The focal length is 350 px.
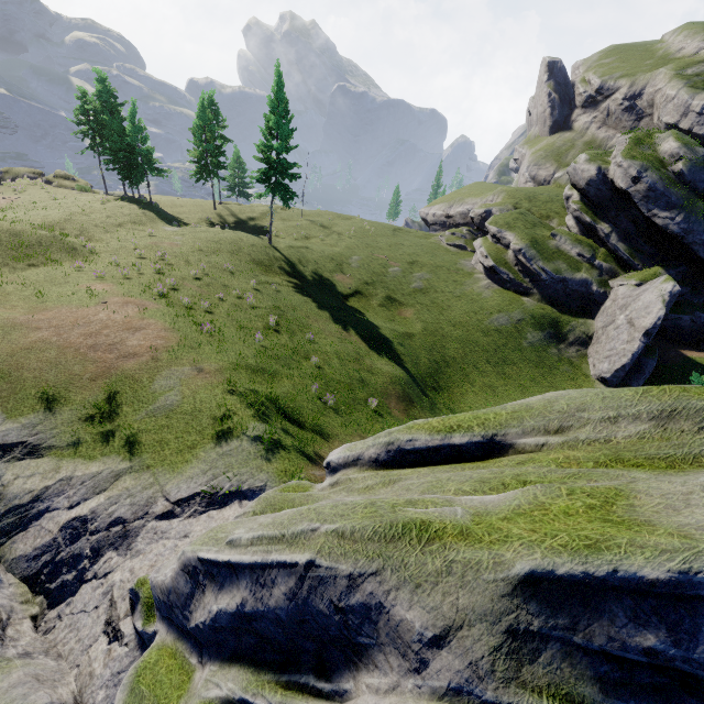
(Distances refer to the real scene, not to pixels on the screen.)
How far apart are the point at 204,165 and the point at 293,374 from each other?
39.8 metres

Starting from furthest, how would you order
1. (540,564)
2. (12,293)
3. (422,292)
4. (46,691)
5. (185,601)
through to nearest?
(422,292) > (12,293) > (46,691) > (185,601) > (540,564)

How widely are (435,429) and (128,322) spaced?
17.8 metres

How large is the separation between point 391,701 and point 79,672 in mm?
9414

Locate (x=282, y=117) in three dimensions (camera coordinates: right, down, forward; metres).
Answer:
(-6.27, -21.09, 31.61)

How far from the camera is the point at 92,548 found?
32.9ft

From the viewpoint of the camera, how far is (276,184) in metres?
33.5

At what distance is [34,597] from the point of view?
9789 mm

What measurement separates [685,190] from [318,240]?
1404 inches

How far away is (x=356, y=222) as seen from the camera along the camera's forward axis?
174 ft

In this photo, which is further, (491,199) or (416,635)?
(491,199)

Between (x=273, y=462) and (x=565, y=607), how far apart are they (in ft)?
32.9

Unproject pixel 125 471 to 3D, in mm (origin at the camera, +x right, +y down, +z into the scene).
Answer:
(-7465, 3942, 11625)

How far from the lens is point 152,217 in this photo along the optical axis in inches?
1454

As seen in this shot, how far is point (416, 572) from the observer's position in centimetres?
305

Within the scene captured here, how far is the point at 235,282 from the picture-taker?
28359 millimetres

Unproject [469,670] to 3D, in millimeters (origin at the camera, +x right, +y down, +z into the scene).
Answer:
(881, 2396, 2648)

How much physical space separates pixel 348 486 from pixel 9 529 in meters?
12.1

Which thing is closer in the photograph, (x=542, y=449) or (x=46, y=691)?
(x=542, y=449)

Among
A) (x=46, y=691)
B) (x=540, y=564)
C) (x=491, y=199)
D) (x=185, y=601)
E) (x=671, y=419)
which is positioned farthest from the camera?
(x=491, y=199)

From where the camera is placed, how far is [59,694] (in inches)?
289

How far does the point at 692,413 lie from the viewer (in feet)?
11.7

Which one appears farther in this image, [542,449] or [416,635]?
[542,449]
